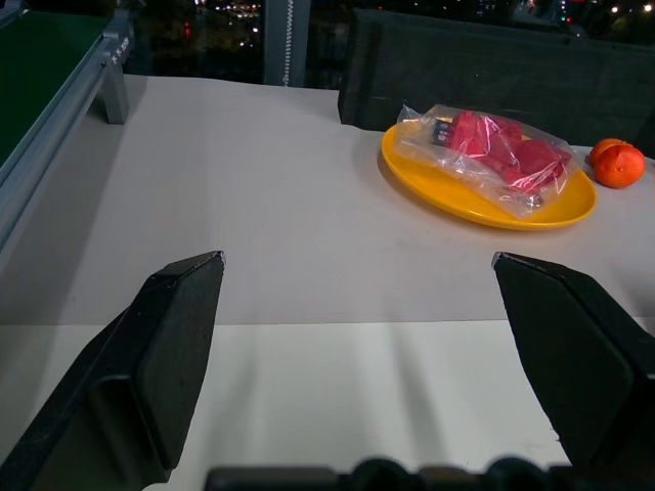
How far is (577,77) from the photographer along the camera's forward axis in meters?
0.452

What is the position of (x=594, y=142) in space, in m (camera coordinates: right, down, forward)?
(0.338, -0.136, 0.508)

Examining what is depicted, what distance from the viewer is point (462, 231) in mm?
331

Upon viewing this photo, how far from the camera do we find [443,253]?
0.305 m

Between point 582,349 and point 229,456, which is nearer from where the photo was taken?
point 582,349

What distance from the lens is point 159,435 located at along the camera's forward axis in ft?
0.213

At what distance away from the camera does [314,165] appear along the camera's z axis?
15.44 inches

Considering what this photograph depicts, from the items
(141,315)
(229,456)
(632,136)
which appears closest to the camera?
(141,315)

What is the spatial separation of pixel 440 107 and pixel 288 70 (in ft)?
1.469

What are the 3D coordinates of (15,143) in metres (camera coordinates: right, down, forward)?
(-0.148, -0.050, 0.188)

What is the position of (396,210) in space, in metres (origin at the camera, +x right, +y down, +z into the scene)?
(0.058, -0.033, 0.345)

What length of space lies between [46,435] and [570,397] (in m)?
0.085

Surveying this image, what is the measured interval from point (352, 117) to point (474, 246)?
0.229 metres

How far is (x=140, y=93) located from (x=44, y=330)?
0.378 meters

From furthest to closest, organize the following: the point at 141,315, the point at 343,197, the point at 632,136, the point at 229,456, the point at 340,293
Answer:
the point at 632,136 → the point at 343,197 → the point at 340,293 → the point at 229,456 → the point at 141,315

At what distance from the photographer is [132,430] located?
6.2 cm

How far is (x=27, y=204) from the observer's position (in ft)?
0.583

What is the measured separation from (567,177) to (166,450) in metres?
0.409

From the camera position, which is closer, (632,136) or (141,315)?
(141,315)

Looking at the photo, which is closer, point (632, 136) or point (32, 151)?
point (32, 151)

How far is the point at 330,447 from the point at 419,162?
27.1cm

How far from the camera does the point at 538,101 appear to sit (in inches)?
18.29

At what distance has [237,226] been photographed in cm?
29.7
